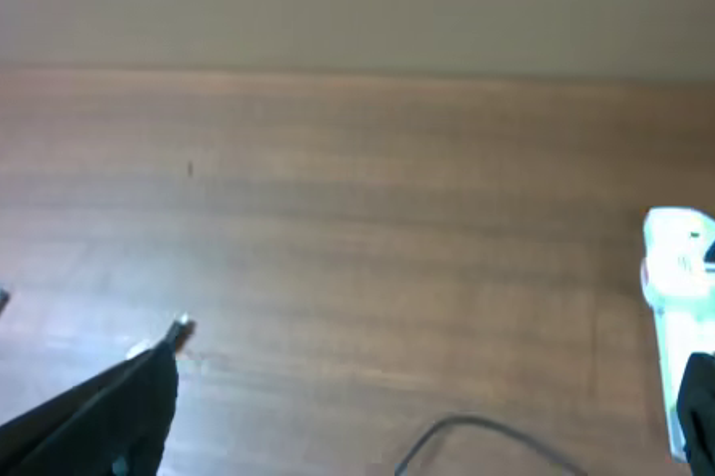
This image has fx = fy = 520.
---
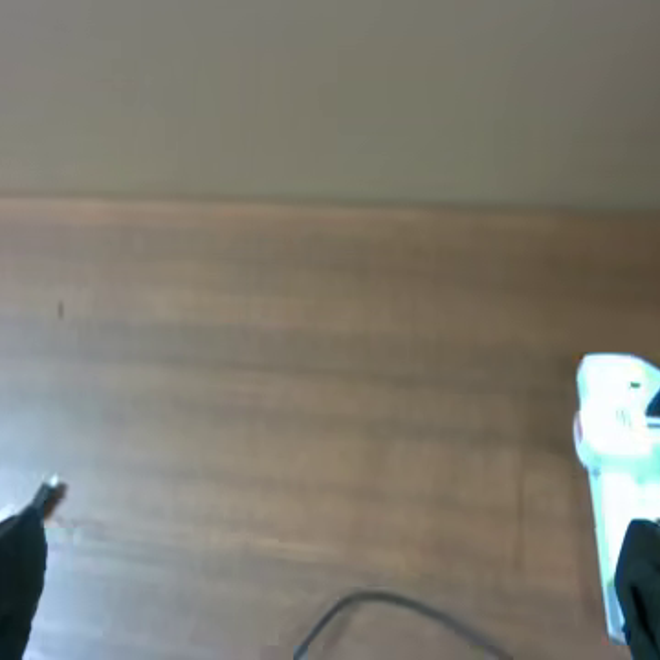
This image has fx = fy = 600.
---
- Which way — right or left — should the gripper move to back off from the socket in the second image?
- left
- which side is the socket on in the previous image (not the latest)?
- right
